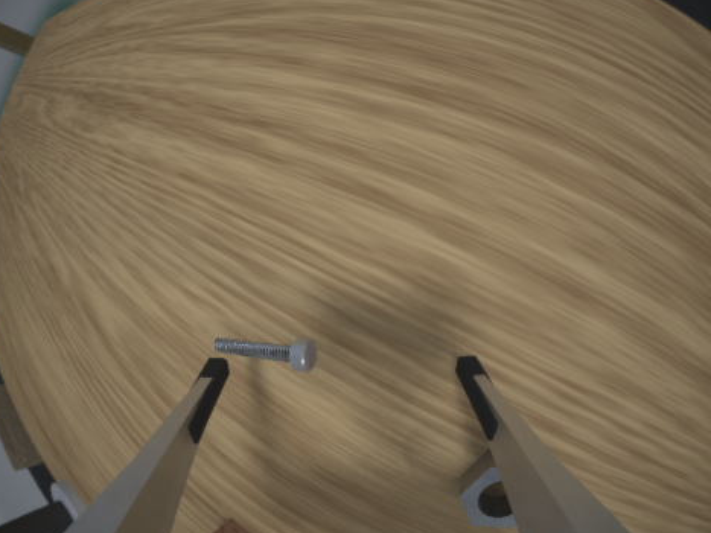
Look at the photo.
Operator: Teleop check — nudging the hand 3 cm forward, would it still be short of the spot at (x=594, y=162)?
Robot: no
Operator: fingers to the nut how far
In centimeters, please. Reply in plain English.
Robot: Measured at the fingertips, my distance to the nut is 9.4 cm.
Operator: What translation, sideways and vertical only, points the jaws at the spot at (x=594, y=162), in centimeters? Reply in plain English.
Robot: The sideways and vertical offset from the gripper's axis to the spot at (x=594, y=162) is 11.0 cm right and 8.4 cm up.
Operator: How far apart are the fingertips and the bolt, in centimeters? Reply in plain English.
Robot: From the end effector fingertips to the bolt it is 2.4 cm.
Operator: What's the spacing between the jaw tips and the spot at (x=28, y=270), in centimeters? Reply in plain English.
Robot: Right now, the spot at (x=28, y=270) is 42.8 cm from the gripper tips.
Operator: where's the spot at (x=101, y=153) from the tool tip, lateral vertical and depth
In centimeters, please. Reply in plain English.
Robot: Relative to the gripper's fingertips, the spot at (x=101, y=153) is positioned 21.0 cm left, 10.0 cm up and 14.4 cm forward.
